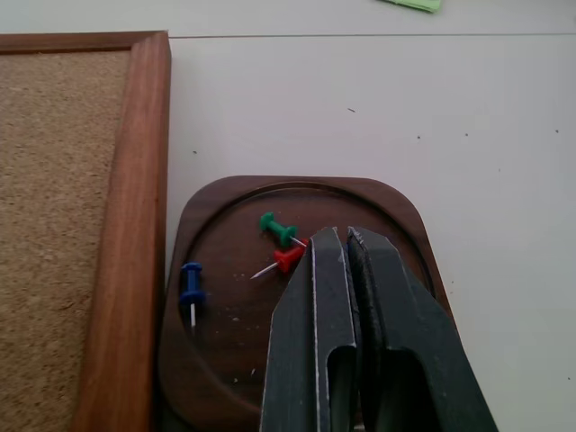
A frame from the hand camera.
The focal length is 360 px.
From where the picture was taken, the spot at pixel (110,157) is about 0.148 m away.
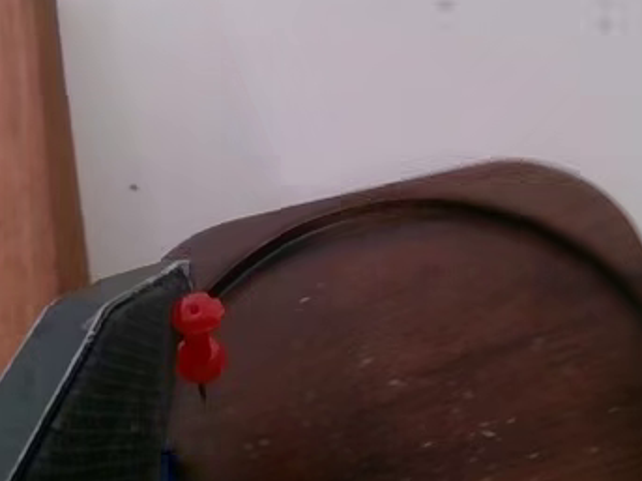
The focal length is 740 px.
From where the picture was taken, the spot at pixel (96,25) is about 0.204 m away.
